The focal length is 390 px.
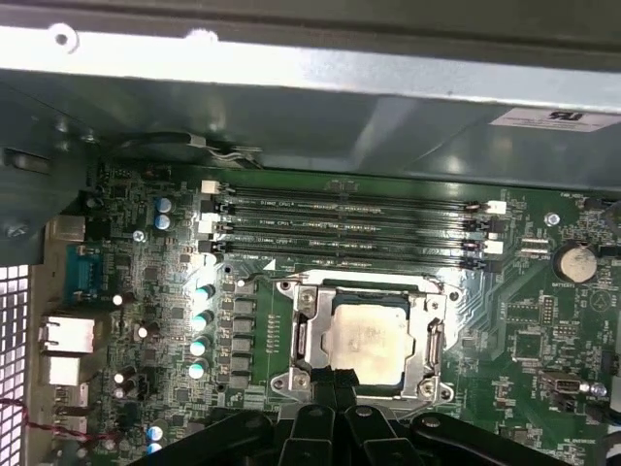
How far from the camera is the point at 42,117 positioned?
131mm

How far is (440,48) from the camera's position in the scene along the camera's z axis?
0.06 meters

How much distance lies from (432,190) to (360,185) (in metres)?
0.04

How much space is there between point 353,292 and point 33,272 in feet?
0.52

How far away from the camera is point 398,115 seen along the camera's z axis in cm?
11.5

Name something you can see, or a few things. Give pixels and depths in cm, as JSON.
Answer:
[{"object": "green motherboard", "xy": [543, 331], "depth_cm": 21.8}, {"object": "cpu", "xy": [368, 336], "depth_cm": 20.9}]

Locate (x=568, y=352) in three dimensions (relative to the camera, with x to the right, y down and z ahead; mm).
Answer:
(149, 66, 219)

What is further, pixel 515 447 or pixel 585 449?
pixel 585 449

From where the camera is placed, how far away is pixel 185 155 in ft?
0.65

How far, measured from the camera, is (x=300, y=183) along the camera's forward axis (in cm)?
21.4

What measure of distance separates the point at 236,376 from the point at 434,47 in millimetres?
193

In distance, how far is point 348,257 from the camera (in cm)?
21.4

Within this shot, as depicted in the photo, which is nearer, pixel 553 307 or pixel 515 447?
pixel 515 447

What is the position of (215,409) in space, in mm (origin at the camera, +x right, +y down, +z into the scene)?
(-54, 97, 217)

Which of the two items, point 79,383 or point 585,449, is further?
point 585,449

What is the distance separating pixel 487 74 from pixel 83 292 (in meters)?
0.22

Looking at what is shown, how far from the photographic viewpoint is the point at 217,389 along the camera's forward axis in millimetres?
217

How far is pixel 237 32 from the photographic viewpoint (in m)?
0.06
